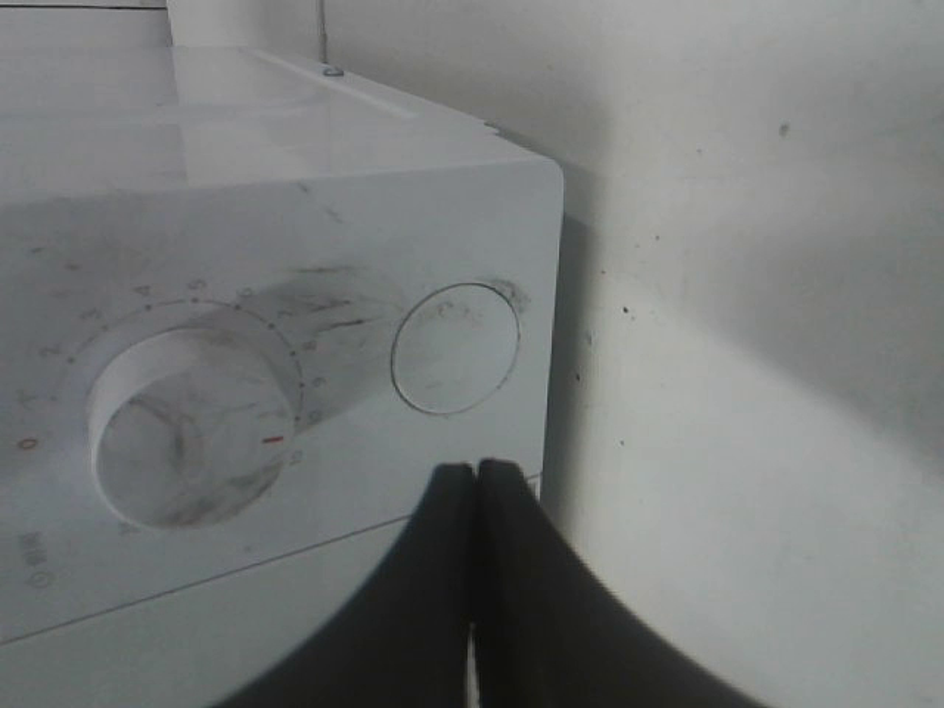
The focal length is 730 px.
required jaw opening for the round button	3.6 cm
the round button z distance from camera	18.4 cm
